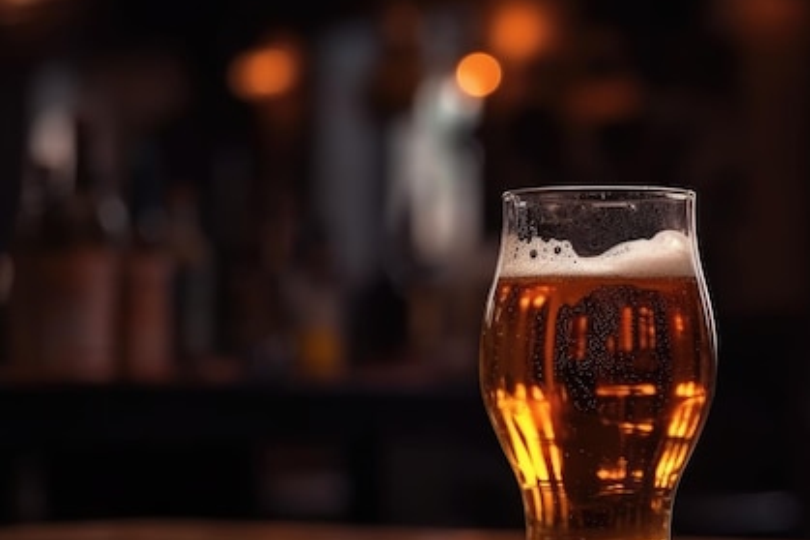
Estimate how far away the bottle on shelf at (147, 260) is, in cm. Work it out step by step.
Opposite edges: (148, 139), (147, 380)
Actual size ≈ 21.0 cm
Apparent size = √((148 - 147)² + (380 - 139)²) = 241 px
Focal length ≈ 3130 px
Distance from the camera = focal length × actual size / apparent size = 3130 × 21.0 / 241 = 272.7 cm
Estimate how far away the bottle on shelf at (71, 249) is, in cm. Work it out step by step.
Opposite edges: (70, 129), (67, 379)
Actual size ≈ 20.6 cm
Apparent size = √((70 - 67)² + (379 - 129)²) = 250 px
Distance from the camera = focal length × actual size / apparent size = 3130 × 20.6 / 250 = 257.9 cm
